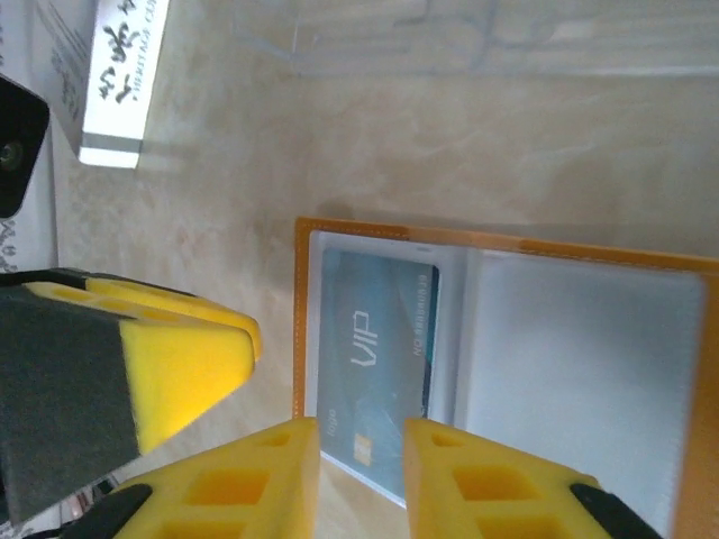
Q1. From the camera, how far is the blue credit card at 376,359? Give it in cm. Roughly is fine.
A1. 16cm.

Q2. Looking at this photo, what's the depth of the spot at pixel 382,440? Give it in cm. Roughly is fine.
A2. 16cm.

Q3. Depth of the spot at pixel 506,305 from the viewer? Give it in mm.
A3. 128mm.

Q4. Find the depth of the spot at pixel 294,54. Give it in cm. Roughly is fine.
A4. 20cm.

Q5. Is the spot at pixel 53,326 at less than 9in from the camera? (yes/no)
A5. Yes.

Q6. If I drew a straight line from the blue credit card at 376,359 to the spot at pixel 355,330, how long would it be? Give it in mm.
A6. 14mm.

